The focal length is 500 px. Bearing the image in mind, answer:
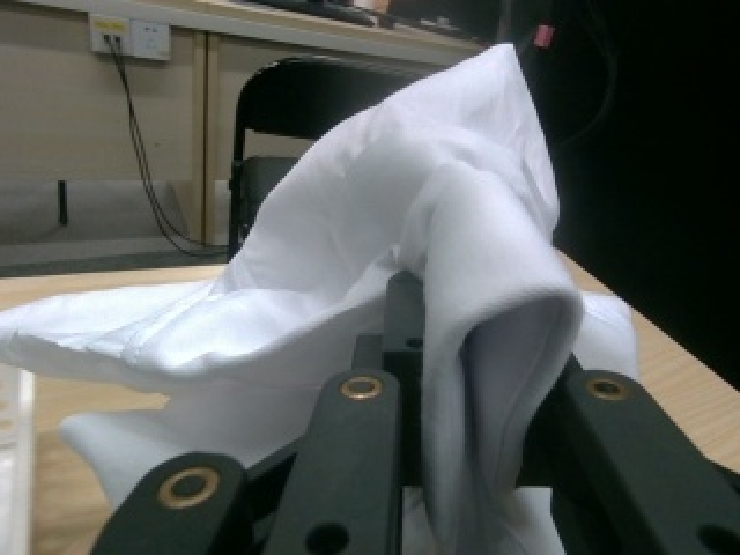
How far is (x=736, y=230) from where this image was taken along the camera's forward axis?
3.503ft

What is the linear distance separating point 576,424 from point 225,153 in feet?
5.312

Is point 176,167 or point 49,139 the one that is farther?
point 176,167

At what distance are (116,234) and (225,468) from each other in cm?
178.7

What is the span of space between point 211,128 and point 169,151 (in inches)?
5.31

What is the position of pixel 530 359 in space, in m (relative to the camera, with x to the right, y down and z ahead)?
(0.024, 0.012, 0.072)

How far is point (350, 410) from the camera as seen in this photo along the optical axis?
0.067m

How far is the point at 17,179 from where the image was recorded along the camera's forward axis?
133.4 centimetres

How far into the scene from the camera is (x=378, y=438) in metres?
0.062

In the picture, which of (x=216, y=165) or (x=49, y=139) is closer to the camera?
(x=49, y=139)

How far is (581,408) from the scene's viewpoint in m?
0.066

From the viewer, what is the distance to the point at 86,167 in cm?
139.1

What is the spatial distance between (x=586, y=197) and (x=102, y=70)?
134.9 centimetres

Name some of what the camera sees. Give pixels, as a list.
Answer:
- white cloth (378, 267)

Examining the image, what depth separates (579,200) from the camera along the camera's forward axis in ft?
4.875

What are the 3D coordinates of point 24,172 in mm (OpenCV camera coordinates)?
(-876, -268, 1333)

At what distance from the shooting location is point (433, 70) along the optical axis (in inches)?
67.49

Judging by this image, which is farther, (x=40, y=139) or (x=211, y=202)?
(x=211, y=202)
